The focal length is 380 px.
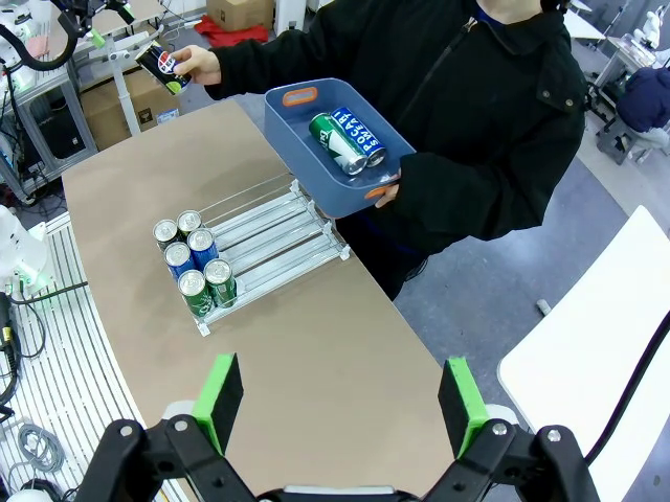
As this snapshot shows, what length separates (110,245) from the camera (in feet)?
2.67

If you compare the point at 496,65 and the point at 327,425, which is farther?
the point at 327,425

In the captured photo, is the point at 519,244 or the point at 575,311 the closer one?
the point at 575,311

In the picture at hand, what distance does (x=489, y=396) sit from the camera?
166.1cm

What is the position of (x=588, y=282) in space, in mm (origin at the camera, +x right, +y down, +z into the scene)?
(779, 67, 968)

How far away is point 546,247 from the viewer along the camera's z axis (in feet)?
7.03

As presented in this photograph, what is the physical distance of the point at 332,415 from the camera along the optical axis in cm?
71.0

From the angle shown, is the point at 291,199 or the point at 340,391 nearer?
the point at 340,391

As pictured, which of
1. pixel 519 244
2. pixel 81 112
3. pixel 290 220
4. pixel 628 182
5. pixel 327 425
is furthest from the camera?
pixel 628 182

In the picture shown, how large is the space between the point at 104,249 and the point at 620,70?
5232 mm

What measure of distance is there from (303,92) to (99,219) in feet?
1.99

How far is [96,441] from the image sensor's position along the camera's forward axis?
27.81 inches

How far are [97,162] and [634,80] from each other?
3.78 meters

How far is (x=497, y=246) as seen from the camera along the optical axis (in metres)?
2.08

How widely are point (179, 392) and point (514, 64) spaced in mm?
887

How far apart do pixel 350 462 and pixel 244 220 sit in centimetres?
59.7

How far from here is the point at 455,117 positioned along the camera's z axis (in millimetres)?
641

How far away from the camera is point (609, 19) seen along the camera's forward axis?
4.07 m

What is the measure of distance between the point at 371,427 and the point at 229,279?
1.323 feet

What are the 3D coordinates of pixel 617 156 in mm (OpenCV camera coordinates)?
(2730, -1010, 2804)

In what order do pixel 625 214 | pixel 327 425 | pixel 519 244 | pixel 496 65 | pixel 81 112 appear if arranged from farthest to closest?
pixel 625 214 → pixel 519 244 → pixel 81 112 → pixel 327 425 → pixel 496 65

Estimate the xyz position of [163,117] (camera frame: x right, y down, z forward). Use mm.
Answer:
(-1027, -866, 2005)

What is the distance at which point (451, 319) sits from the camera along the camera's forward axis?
183.5cm
